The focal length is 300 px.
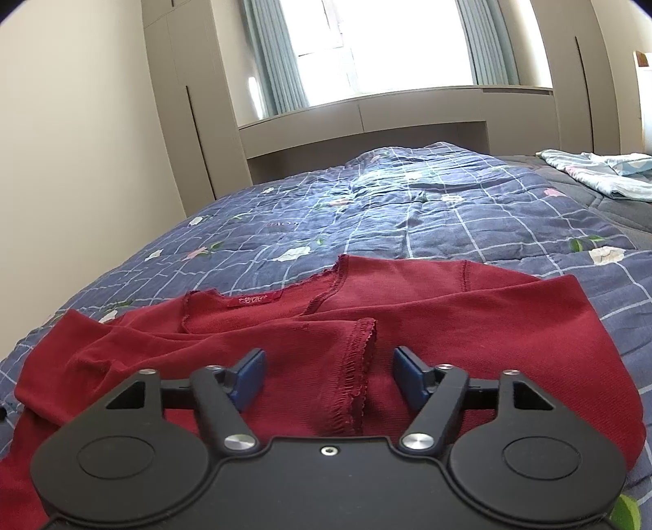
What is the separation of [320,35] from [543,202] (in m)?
2.267

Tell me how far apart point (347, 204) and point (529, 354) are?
49.8 centimetres

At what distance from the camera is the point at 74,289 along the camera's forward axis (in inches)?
40.72

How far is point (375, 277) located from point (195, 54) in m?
1.981

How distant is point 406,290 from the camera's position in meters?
0.219

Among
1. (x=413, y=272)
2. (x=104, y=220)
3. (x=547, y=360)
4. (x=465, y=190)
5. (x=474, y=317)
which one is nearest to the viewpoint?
(x=547, y=360)

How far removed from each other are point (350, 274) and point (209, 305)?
14.6 centimetres

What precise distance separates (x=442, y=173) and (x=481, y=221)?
0.361m

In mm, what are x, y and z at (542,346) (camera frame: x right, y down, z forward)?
(107, 33, 123)

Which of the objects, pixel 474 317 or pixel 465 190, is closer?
pixel 474 317

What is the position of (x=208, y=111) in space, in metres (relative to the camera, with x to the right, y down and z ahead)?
(-0.738, -1.024, 1.543)

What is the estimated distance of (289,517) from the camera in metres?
0.037

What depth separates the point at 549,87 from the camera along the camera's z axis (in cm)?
114.0

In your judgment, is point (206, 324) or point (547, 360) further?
point (206, 324)

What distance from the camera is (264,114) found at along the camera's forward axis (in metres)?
1.904

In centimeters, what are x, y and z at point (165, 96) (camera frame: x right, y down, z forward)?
(-107.7, -120.1, 151.1)

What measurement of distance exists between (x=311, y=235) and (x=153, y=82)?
78.06 inches

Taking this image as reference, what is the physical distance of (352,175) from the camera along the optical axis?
2.951ft

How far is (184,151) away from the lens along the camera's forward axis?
5.533 ft

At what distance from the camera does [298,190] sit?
83.0 cm

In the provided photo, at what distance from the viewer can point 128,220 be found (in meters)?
1.398

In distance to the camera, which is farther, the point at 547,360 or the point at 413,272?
the point at 413,272

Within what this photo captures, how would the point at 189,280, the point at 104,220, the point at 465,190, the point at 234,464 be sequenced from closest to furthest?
1. the point at 234,464
2. the point at 189,280
3. the point at 465,190
4. the point at 104,220
